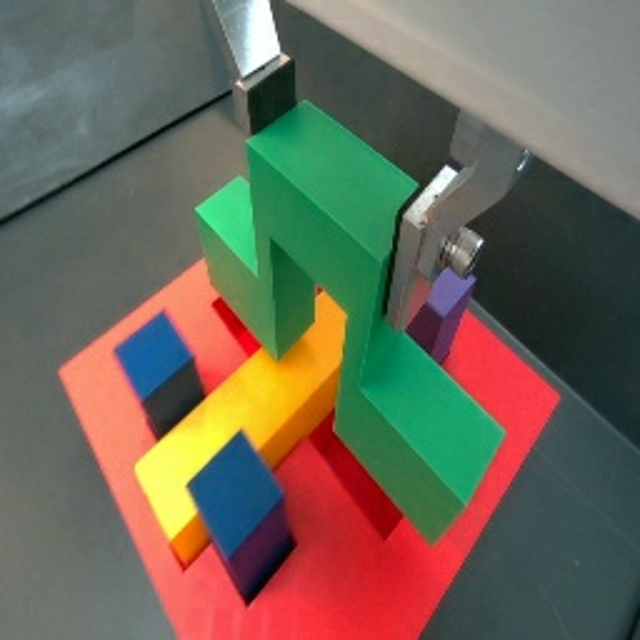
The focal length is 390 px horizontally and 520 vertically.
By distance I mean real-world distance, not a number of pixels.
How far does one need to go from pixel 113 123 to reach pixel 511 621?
0.500 metres

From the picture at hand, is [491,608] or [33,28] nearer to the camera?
[491,608]

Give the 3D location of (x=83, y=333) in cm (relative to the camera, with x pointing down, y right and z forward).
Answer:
(0.9, -19.5, 33.0)

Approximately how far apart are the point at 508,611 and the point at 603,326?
0.529 ft

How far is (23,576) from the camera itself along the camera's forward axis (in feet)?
0.803

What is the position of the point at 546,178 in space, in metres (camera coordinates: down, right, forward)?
(-0.074, 0.164, 0.272)

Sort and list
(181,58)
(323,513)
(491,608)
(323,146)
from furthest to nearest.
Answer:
(181,58), (491,608), (323,513), (323,146)

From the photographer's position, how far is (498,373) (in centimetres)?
25.0

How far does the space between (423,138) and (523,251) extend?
111 millimetres

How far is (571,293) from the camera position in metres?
0.284

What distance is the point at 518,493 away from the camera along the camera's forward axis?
268 mm

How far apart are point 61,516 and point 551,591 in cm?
32.1

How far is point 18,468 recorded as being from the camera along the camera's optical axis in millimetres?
276

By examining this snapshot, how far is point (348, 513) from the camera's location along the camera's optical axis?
0.693 ft

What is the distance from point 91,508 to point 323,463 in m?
0.166

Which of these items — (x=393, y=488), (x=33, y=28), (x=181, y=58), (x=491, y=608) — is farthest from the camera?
(x=181, y=58)

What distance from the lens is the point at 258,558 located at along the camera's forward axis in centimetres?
17.7

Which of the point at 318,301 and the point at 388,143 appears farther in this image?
the point at 388,143

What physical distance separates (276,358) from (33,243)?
31.2 centimetres

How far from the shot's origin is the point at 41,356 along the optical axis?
0.320 meters

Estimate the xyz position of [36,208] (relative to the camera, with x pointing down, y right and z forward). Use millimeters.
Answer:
(-86, -288, 402)

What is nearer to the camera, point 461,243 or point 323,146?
point 461,243

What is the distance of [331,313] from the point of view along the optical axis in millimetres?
238
